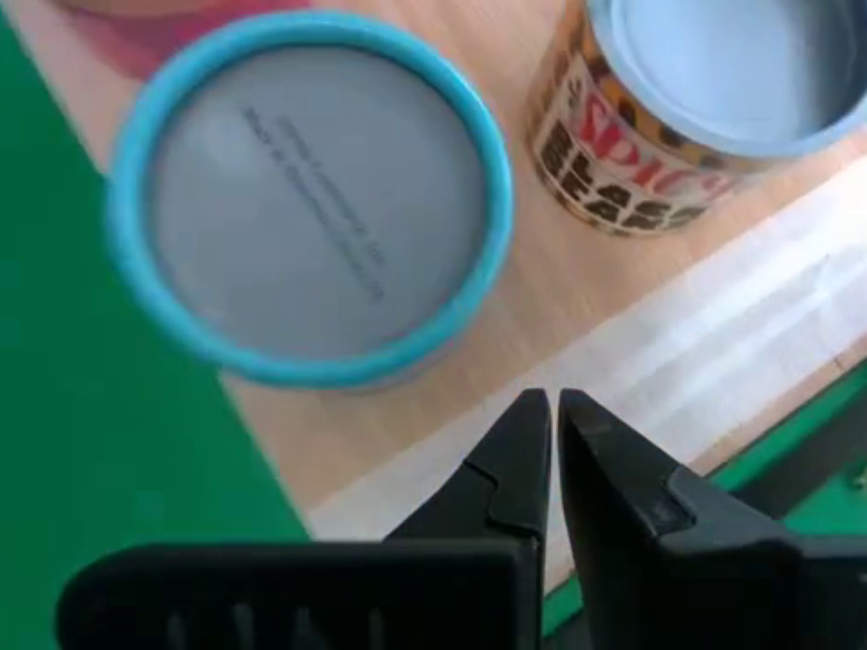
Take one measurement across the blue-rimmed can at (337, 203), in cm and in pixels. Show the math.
True size: about 6.5 cm
Endpoints: (111, 177), (509, 223)
Size in the image = sqrt((509 - 111)^2 + (223 - 177)^2) = 401 px
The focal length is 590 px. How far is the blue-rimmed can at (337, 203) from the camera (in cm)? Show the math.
Distance from the camera = focal length * true size / size in the image = 590 * 6.5 / 401 = 9.6 cm
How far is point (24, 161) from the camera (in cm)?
28.3
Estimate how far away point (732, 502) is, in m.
0.066
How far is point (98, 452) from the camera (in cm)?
27.2
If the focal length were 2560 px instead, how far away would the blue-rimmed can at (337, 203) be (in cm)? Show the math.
Distance from the camera = focal length * true size / size in the image = 2560 * 6.5 / 401 = 41.5 cm
